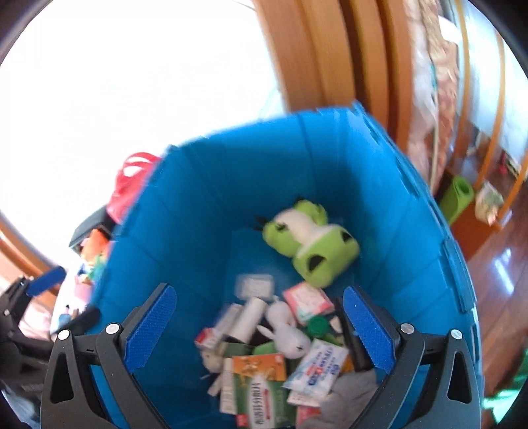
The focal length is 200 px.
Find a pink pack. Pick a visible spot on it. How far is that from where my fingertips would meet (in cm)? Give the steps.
Where the fingertips would meet: pixel (262, 280), depth ≈ 12.9 cm
Pink pack: pixel (307, 300), depth ≈ 36.9 cm
Ahead = object depth - fingertip depth = 36.9 - 12.9 = 24.0 cm
Right of the fingertips ≈ 9.0 cm
Down from the fingertips ≈ 11.2 cm
Straight-line distance = sqrt(ahead^2 + right^2 + down^2) = sqrt(24.0^2 + 9.0^2 + 11.2^2) = 28.0 cm
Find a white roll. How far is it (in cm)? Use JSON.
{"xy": [247, 317], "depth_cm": 37.7}
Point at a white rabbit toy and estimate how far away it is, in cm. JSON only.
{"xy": [287, 327], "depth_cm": 34.1}
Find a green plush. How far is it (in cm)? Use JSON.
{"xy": [310, 244], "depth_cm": 36.9}
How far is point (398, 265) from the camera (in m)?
0.206
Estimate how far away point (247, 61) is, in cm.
36.6
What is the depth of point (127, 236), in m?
0.254
